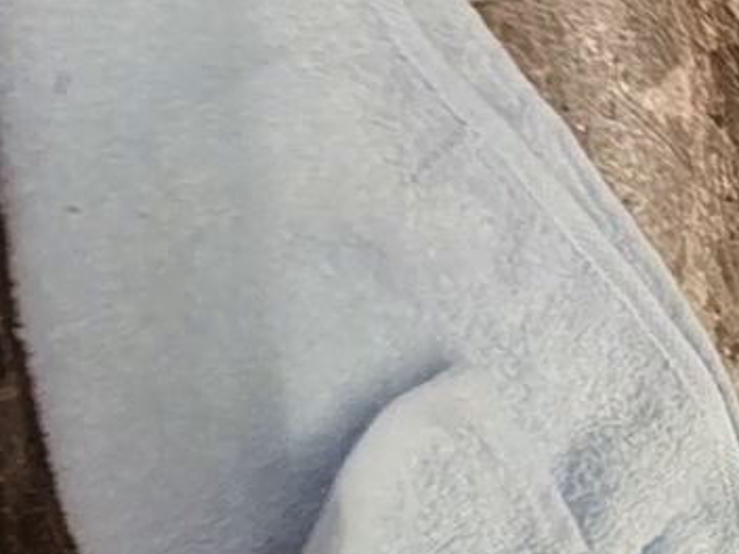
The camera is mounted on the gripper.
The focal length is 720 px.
Prompt: Where along the depth axis is pixel (246, 91), counting from the camera? Roughly is fine. Say it as you would aloud.
Response: five inches

Prompt: Nearer to camera: pixel (691, 164), or pixel (210, 246)?
Response: pixel (210, 246)

Prompt: Tell me the distance from the viewpoint to pixel (103, 399). Roughly is fine. Say it as you would aloud.
Response: five inches

